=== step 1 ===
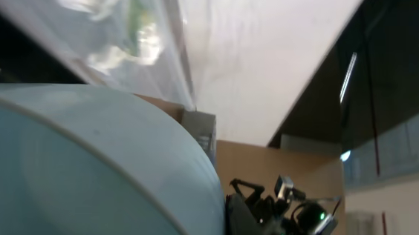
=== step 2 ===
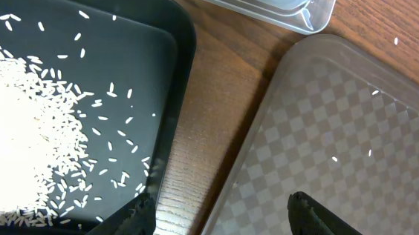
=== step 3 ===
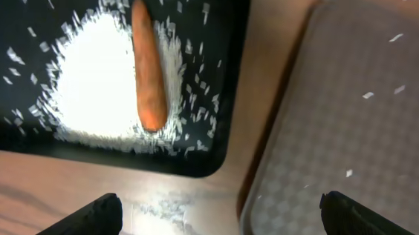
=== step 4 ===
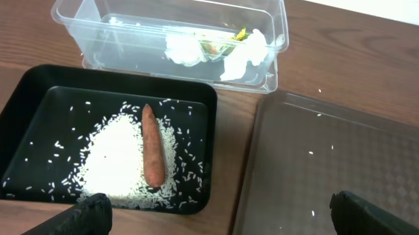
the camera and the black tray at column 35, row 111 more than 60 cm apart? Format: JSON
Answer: {"estimate": false}
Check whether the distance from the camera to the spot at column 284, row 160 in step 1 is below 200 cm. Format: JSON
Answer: {"estimate": true}
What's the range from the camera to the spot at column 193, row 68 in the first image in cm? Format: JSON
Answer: {"estimate_cm": 74.1}
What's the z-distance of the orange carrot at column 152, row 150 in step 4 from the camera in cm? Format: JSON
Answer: {"estimate_cm": 31.7}
